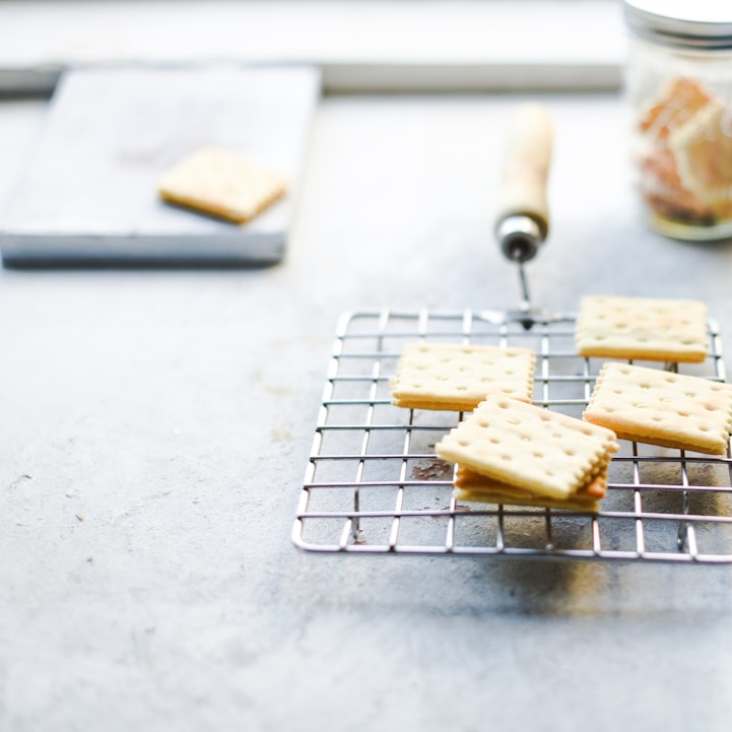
How long would the square cracker at 529,447 be if I held it up to a ruler? Tell me briefly.
Roughly 0.065 m.

Which is nearest the camera out of the square cracker at 529,447 and the wooden handle at 527,167? Tell me briefly.
Going with the square cracker.

Is the breadth of the wooden handle at 527,167 smaller than 0.031 m? (yes/no)
yes

